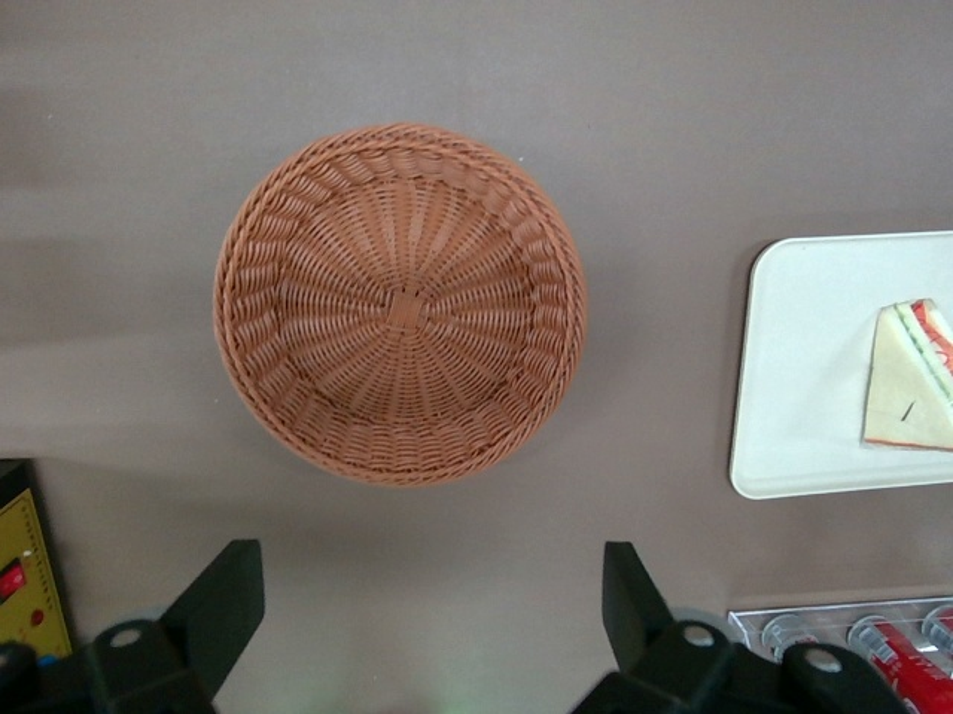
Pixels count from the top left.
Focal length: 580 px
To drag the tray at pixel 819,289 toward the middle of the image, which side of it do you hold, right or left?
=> Left
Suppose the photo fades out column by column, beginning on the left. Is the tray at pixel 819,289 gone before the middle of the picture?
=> No
